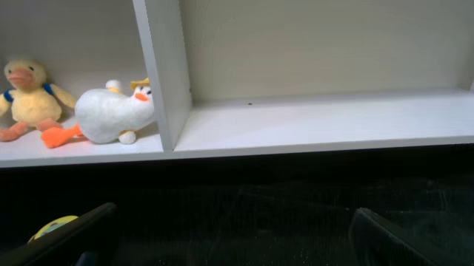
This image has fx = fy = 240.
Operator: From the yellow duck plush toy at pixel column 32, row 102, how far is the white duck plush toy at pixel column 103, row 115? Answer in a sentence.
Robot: It comes to 6.5 inches.
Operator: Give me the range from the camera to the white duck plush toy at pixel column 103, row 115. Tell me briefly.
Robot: Roughly 12.4 inches from the viewpoint.
